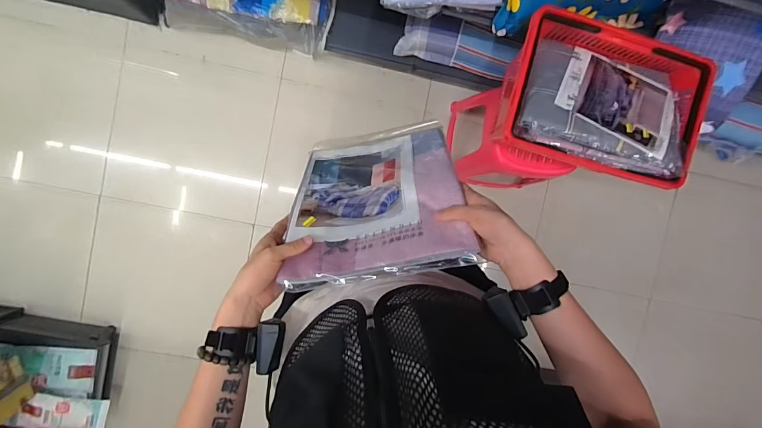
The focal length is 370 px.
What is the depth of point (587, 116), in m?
0.84
